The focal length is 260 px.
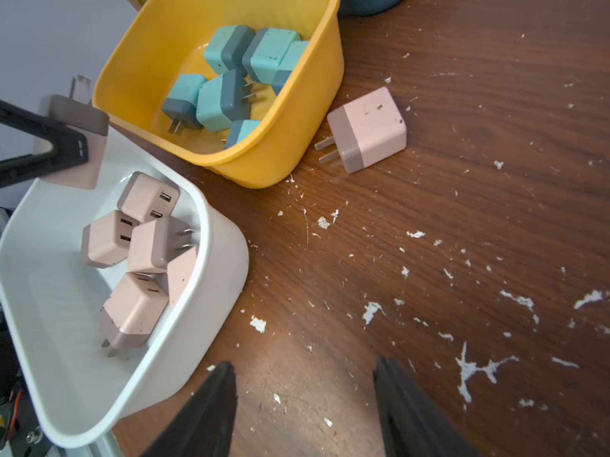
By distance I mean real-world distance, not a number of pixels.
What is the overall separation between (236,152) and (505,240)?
0.561ft

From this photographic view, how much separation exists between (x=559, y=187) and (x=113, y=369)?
336 millimetres

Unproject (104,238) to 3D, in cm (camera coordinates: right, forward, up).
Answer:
(-19.7, 24.3, -0.9)

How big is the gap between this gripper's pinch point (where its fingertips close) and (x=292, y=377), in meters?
0.09

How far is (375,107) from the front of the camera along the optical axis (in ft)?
0.62

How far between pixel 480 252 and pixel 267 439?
0.571 feet

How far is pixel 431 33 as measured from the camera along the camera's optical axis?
229 mm

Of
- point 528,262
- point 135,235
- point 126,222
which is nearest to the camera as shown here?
point 528,262

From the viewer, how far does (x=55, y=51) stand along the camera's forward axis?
386mm

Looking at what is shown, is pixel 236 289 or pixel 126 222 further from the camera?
pixel 126 222

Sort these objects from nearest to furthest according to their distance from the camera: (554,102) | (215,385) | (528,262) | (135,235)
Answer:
(215,385) → (528,262) → (554,102) → (135,235)

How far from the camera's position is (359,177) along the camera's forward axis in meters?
0.20

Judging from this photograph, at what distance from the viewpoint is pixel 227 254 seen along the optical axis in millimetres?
173

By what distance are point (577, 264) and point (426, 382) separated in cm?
10.0

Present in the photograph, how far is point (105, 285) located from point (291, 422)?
0.24 metres

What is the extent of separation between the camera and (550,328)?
137 millimetres

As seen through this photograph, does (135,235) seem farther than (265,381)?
Yes

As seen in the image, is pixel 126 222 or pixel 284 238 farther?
pixel 126 222

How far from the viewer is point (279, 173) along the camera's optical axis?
20.8 cm

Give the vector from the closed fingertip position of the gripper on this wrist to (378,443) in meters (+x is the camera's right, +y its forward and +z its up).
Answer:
(0.044, 0.050, -0.062)

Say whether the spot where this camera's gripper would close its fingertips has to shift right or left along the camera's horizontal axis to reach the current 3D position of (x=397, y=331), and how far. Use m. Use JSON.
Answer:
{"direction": "right", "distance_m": 0.060}

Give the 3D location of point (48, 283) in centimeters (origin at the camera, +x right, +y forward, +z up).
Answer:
(-25.2, 24.1, -5.1)

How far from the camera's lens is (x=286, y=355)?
17.8cm

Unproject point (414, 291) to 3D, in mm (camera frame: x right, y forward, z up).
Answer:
(69, 165, -37)

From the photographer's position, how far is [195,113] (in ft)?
0.89

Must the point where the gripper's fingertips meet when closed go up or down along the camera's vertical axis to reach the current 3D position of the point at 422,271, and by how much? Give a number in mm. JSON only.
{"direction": "up", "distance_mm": 25}

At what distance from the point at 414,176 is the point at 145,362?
0.20 meters
